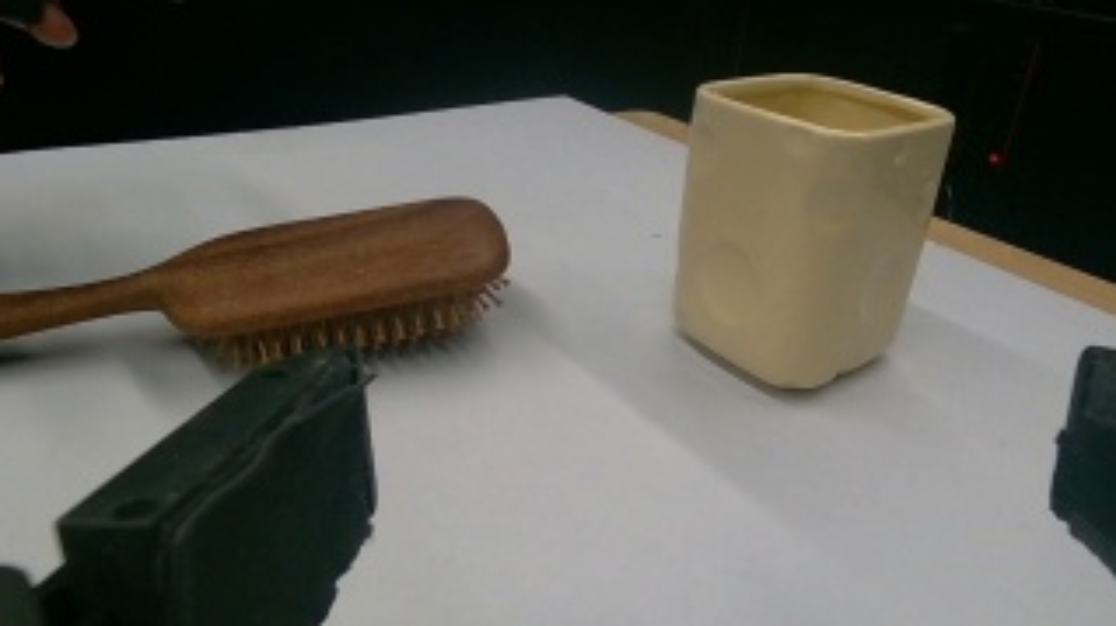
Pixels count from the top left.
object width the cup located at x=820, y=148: 0.097 m
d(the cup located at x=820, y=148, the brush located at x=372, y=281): 0.169 m
